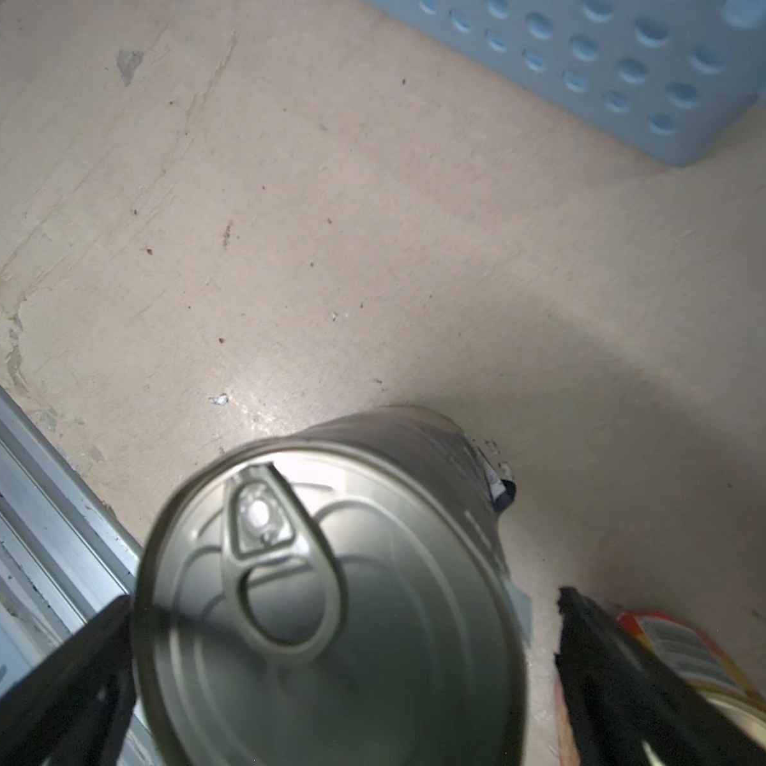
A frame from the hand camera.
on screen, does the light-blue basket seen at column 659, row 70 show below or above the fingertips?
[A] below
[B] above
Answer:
B
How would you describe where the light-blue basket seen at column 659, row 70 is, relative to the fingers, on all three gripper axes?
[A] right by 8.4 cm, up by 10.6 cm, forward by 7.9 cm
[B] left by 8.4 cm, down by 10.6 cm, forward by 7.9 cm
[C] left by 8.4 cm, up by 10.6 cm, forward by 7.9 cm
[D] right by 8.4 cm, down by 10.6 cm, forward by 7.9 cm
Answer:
A
